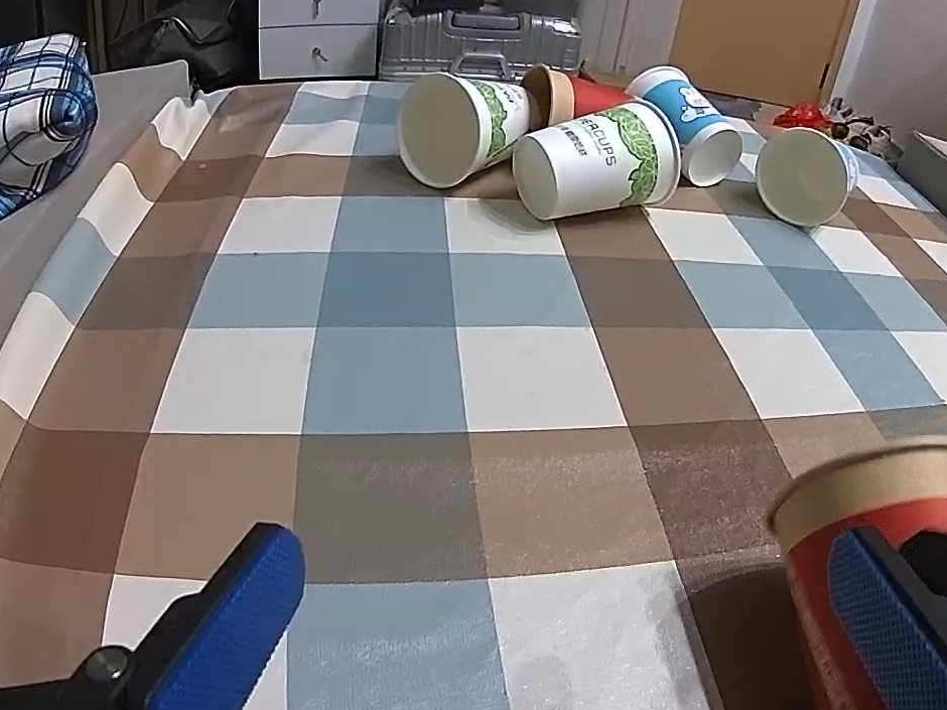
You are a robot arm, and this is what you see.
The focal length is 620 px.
Sorting the red cup at pixel (904, 487) and the green-printed cup at pixel (618, 156) by pixel x in descending order, which comes first, the red cup at pixel (904, 487) or the green-printed cup at pixel (618, 156)?

The red cup.

If the picture were flipped upside down, would the red cup at pixel (904, 487) be below the green-printed cup at pixel (618, 156)?

No.

Comparing closeness to the camera, which of these claims is a mistake: the red cup at pixel (904, 487) is nearer or the green-printed cup at pixel (618, 156) is nearer?

The green-printed cup is nearer.

If the camera were pointing due north, would the green-printed cup at pixel (618, 156) be east or west of the red cup at pixel (904, 487)?

West.

